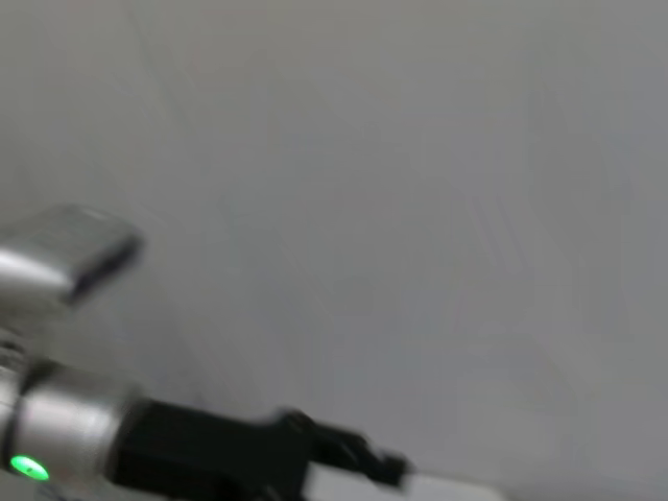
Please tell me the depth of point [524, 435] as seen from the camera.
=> 517 mm
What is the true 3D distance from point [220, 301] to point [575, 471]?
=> 396 mm
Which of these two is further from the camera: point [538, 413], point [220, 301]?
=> Point [220, 301]
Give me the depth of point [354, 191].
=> 519 mm
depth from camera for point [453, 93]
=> 408 mm
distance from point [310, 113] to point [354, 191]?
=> 72 mm
